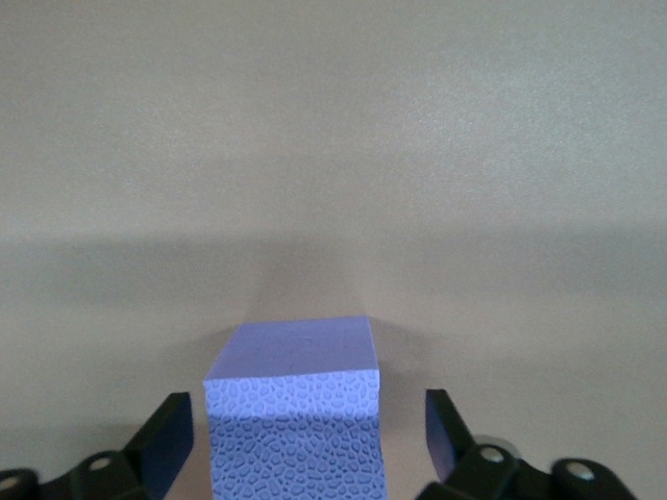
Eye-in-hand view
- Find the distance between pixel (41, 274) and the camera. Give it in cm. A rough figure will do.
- 19 cm
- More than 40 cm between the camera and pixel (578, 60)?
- no
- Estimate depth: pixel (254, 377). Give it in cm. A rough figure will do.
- 13 cm
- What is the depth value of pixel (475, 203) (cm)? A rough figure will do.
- 18 cm
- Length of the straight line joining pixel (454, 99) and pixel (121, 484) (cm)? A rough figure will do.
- 18 cm
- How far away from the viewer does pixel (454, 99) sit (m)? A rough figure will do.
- 0.18 m
